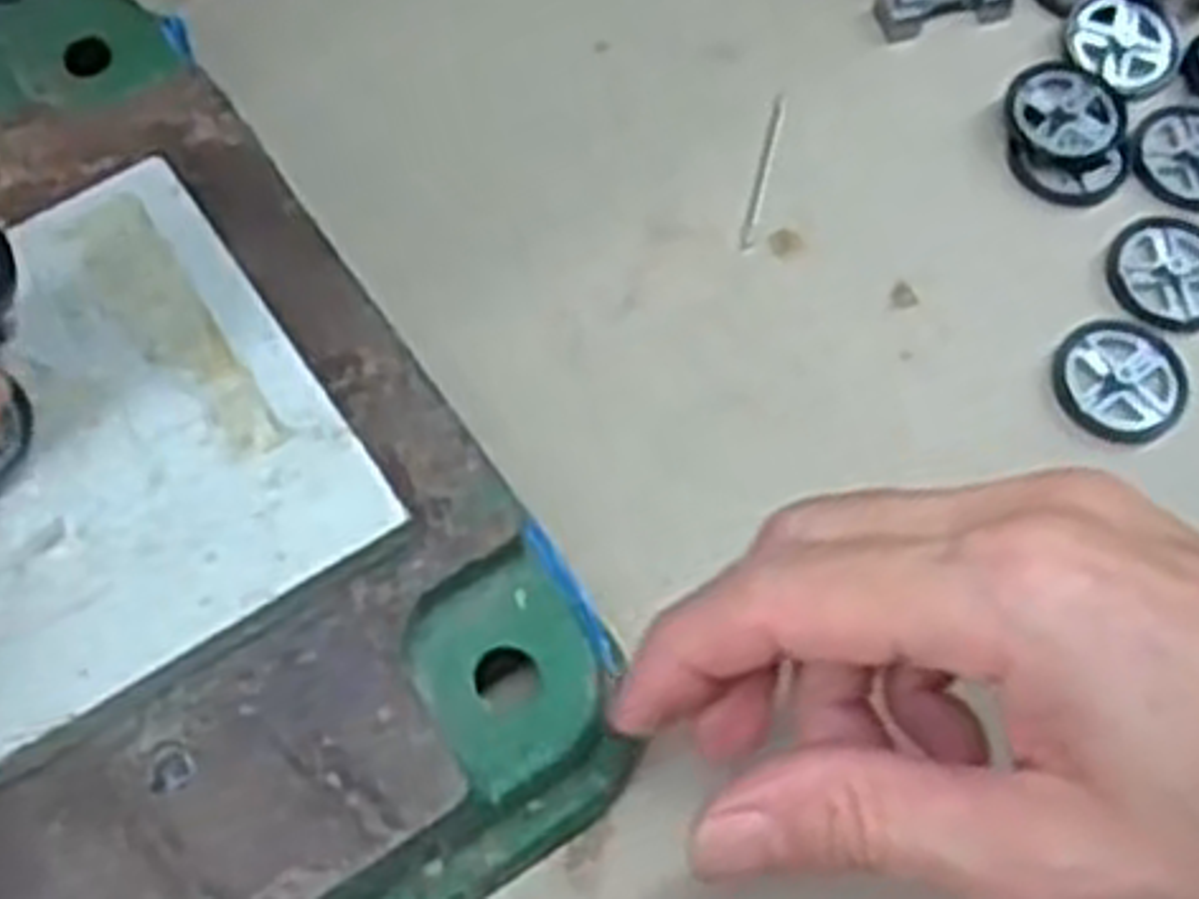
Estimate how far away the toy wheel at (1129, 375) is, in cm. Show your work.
Endpoints: (1051, 382), (1188, 382)
Actual span ≈ 3.0 cm
Apparent span = 1188 - 1051 = 137 px
Focal length ≈ 1720 px
Depth = focal length · actual span / apparent span = 1720 · 3.0 / 137 = 37.7 cm
